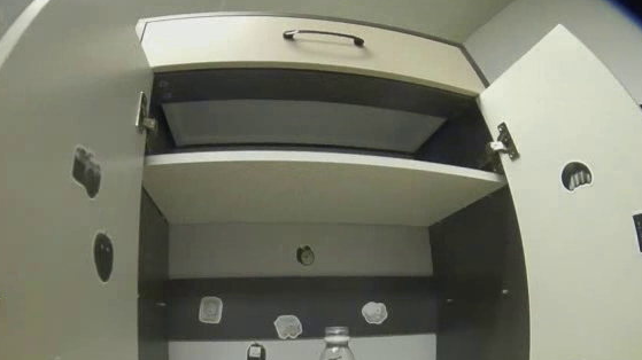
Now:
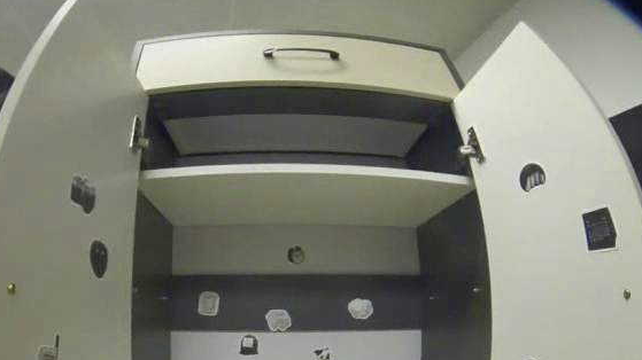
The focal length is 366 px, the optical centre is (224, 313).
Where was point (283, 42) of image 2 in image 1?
[301, 25]
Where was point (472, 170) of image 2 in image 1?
[503, 166]
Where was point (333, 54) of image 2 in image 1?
[356, 39]
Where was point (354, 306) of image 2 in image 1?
[368, 310]
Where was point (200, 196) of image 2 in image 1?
[205, 188]
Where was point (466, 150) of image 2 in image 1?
[497, 146]
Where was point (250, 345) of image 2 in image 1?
[258, 355]
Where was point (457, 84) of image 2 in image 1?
[481, 78]
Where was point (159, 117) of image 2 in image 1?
[161, 99]
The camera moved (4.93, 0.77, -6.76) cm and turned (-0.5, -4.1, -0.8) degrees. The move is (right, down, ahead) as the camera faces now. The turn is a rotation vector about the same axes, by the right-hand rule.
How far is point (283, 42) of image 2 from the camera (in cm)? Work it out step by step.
In image 1: (301, 25)
Lens distortion: too large to triangulate
Depth by eye ~ 40.0 cm
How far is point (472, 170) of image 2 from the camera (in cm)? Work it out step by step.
In image 1: (503, 166)
Lens distortion: too large to triangulate
Depth by eye ~ 38.7 cm
